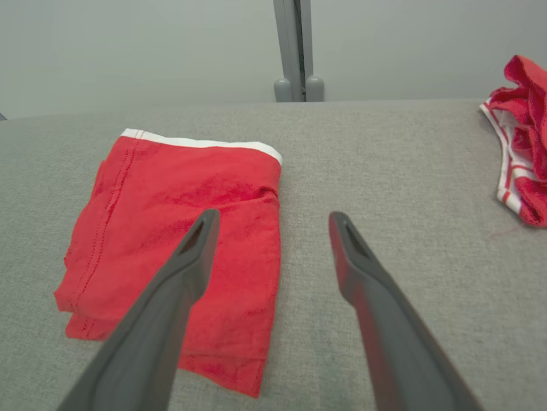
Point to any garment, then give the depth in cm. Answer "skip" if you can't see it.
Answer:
<153, 188>, 21 cm
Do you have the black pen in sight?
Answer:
no
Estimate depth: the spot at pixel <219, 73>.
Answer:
approx. 61 cm
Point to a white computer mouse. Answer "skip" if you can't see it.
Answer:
skip
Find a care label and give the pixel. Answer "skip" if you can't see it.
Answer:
skip
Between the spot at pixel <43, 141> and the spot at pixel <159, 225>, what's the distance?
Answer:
approx. 33 cm
